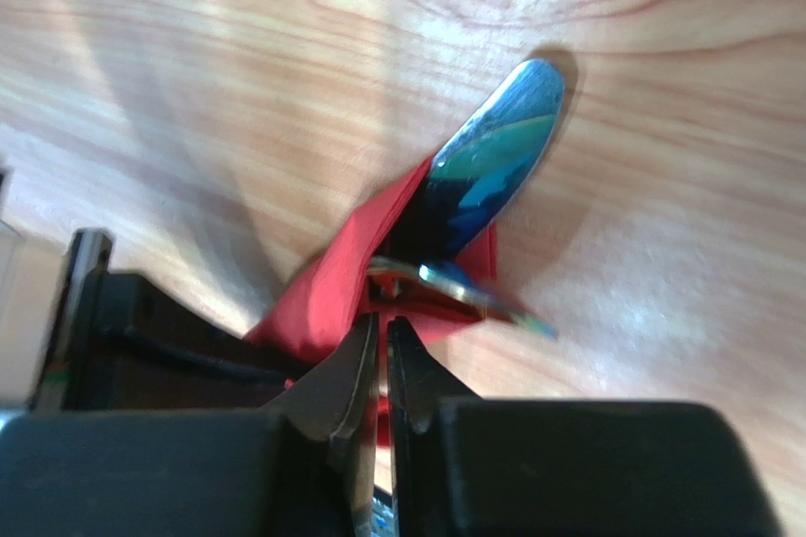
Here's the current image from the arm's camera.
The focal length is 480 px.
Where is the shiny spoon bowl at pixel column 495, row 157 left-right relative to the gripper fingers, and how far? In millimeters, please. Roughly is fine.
24 to the right
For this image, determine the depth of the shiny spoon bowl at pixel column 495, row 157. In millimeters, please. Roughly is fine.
99
